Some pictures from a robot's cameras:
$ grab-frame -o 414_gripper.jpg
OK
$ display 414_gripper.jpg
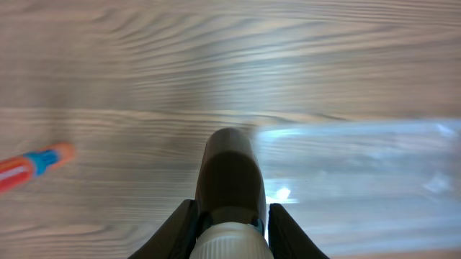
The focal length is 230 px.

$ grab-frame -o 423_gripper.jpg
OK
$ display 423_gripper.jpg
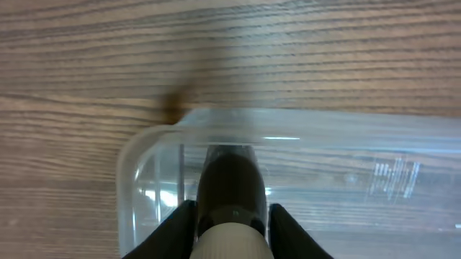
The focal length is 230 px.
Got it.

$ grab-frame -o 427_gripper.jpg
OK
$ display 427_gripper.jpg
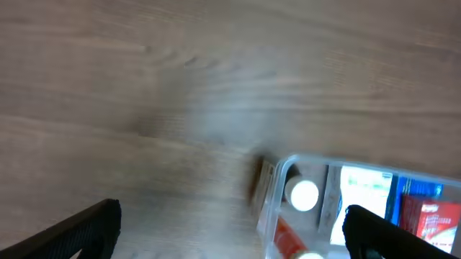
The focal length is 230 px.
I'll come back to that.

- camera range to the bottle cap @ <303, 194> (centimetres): 23.4
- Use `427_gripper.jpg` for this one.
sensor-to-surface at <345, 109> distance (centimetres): 36.7
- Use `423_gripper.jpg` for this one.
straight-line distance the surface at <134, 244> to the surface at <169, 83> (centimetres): 15.5
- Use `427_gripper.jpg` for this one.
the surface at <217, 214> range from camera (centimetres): 33.8
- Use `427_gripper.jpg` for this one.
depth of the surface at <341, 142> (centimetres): 36.7
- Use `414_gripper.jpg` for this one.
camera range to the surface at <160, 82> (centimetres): 29.6
